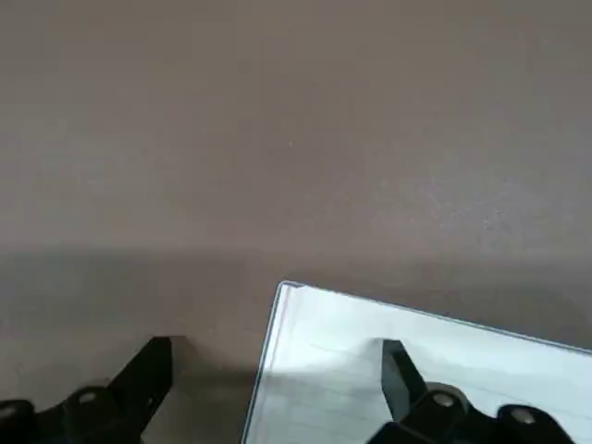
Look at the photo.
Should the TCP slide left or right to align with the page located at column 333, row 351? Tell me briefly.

To center on the page located at column 333, row 351, the arm must translate right.

